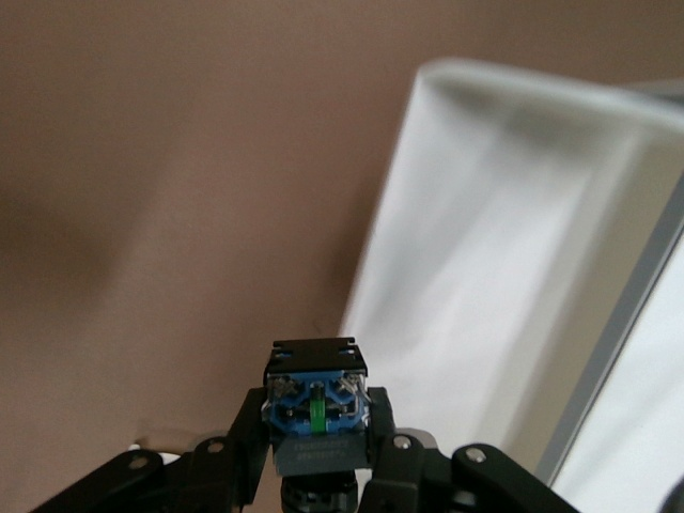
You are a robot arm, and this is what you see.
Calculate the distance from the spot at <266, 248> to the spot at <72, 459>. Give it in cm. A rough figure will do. Approximately 36 centimetres
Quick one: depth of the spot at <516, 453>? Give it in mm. Approximately 277 millimetres
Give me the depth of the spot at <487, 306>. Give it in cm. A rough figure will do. Approximately 23 centimetres
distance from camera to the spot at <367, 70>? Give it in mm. Approximately 384 millimetres
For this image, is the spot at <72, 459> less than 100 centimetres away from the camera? Yes
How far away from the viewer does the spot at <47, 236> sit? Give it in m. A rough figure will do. Approximately 0.40 metres
